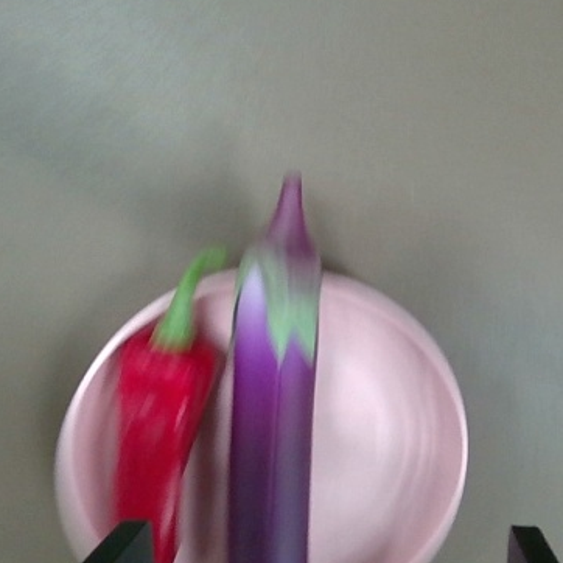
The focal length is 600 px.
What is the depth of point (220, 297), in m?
0.280
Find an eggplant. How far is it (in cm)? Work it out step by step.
Position in the image: (271, 467)
Edge pixels: (232, 433), (311, 437)
Apparent span = sqrt((311 - 232)^2 + (437 - 433)^2) = 79 px
True span: about 3.4 cm
Depth = focal length * true span / apparent span = 600 * 3.4 / 79 = 25.8 cm
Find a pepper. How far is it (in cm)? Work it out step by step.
Position in the image: (162, 419)
Edge pixels: (119, 403), (201, 422)
Apparent span = sqrt((201 - 119)^2 + (422 - 403)^2) = 84 px
True span: about 3.7 cm
Depth = focal length * true span / apparent span = 600 * 3.7 / 84 = 26.4 cm
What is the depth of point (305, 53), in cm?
27.5
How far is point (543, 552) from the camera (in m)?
0.135
